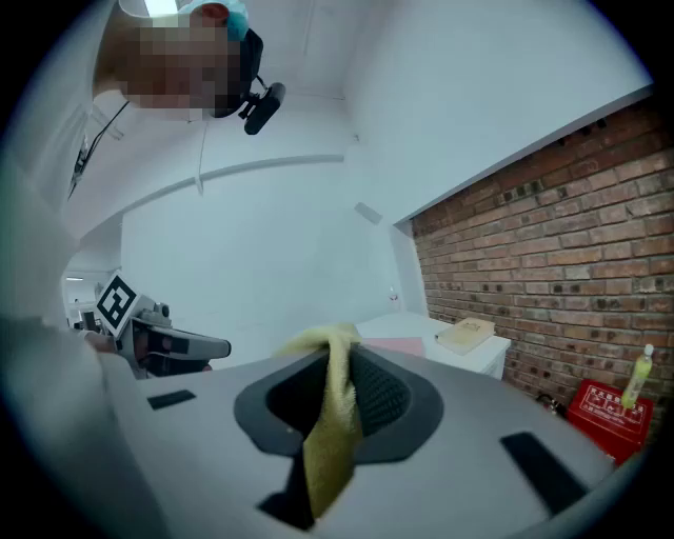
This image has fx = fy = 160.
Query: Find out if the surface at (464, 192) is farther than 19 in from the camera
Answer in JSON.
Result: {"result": true}
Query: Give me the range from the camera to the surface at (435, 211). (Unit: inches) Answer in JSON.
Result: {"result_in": 35.8}
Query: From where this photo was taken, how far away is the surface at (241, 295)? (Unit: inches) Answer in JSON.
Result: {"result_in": 41.0}
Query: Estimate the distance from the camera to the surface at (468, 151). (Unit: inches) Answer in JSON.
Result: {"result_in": 18.3}
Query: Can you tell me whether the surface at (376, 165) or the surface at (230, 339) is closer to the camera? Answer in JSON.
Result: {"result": "surface at (230, 339)"}
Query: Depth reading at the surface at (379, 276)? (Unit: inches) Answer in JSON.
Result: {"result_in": 49.8}
